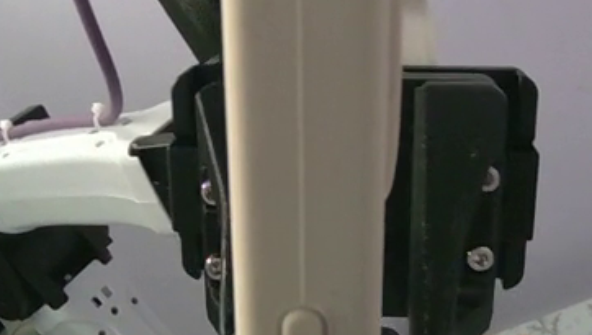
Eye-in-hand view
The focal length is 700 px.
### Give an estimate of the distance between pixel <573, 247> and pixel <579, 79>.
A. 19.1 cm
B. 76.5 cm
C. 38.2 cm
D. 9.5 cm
A.

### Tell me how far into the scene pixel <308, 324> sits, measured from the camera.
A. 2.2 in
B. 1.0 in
A.

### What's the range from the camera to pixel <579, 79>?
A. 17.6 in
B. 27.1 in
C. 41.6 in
B.

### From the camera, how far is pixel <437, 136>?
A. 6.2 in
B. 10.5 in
A.

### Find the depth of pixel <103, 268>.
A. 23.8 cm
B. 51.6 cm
B.

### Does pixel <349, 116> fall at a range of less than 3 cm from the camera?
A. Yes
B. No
B.

